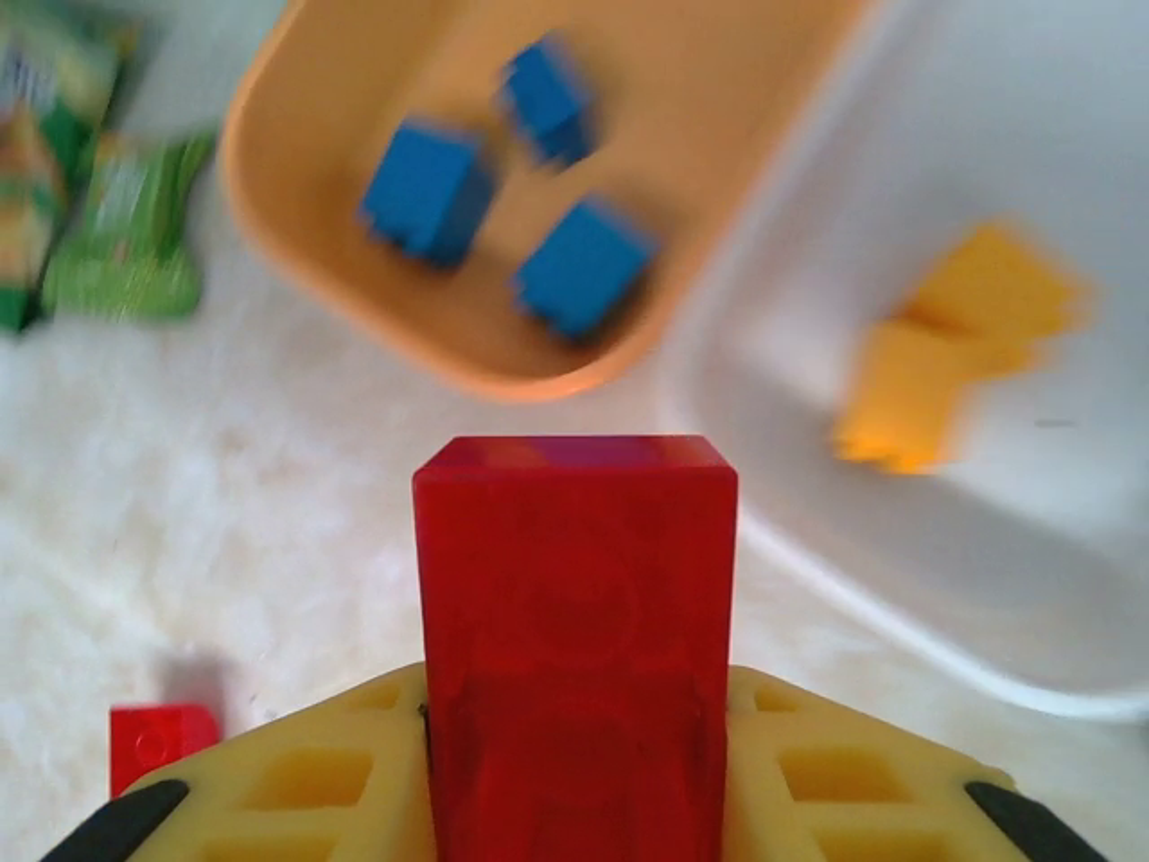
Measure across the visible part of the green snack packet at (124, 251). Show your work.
Actual size ≈ 7.6 cm
Edge pixels: (119, 319), (134, 138)
Apparent size = sqrt((134 - 119)^2 + (319 - 138)^2) = 182 px
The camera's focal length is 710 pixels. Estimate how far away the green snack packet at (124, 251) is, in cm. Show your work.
Depth = focal length * actual size / apparent size = 710 * 7.6 / 182 = 29.6 cm
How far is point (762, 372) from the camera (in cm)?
25.4
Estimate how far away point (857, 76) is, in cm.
20.1
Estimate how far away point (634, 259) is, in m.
0.235
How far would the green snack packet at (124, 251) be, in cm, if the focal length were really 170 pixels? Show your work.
Depth = focal length * actual size / apparent size = 170 * 7.6 / 182 = 7.1 cm
